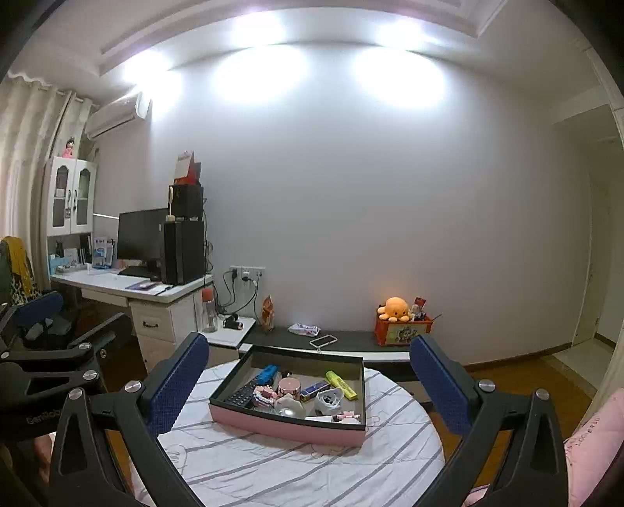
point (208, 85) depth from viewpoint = 1.35 metres
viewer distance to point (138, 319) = 1.05 metres
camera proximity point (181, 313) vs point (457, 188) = point (181, 313)
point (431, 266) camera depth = 1.44 metres
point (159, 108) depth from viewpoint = 1.40 metres
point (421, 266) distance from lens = 1.44 metres
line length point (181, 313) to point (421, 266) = 1.46 metres
